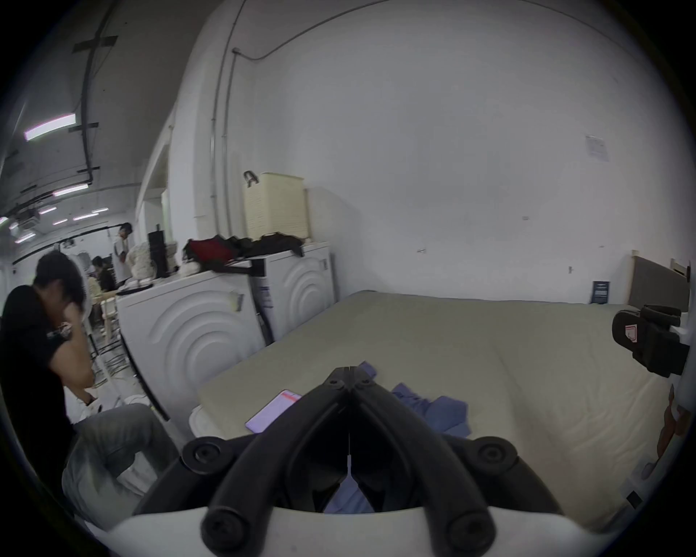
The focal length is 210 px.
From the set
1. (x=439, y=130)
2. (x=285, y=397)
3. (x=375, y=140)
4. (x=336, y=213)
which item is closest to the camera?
(x=285, y=397)

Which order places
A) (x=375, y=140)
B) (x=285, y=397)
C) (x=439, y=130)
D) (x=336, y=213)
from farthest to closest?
(x=336, y=213) → (x=375, y=140) → (x=439, y=130) → (x=285, y=397)

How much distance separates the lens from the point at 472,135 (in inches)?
33.80

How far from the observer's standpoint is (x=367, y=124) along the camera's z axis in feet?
3.718

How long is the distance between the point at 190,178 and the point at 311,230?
45.33 inches

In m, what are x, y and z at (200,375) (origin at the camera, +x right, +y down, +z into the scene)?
(-0.563, 0.367, 0.597)

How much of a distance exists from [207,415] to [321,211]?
141.3cm

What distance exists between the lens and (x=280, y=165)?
1.574 meters

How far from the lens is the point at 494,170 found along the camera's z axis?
86.2 cm

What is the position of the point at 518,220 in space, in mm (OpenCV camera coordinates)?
(956, -331, 865)

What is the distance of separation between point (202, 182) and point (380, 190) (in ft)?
4.699

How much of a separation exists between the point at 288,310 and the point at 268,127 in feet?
5.759

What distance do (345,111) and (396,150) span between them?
0.523 m

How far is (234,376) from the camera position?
58.4 cm

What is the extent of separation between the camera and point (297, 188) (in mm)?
1344

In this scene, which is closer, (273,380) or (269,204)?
(273,380)

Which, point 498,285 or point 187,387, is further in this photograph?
point 498,285

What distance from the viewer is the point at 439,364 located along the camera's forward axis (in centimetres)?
56.2

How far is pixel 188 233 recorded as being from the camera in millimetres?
1396

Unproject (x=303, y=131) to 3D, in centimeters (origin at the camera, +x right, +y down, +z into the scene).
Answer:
(-36.0, -120.0, 137.5)

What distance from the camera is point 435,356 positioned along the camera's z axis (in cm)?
60.7

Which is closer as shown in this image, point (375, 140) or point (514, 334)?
point (514, 334)

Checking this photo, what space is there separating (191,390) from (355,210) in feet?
4.435
